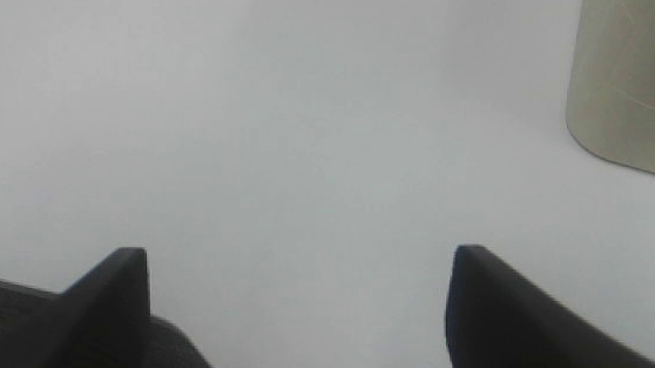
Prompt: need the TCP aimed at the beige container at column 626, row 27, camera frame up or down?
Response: I'd say up.

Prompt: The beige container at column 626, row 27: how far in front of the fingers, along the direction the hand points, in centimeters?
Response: Around 19.1 cm to go.

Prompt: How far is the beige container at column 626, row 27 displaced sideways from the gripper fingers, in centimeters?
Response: Something like 16.8 cm right.

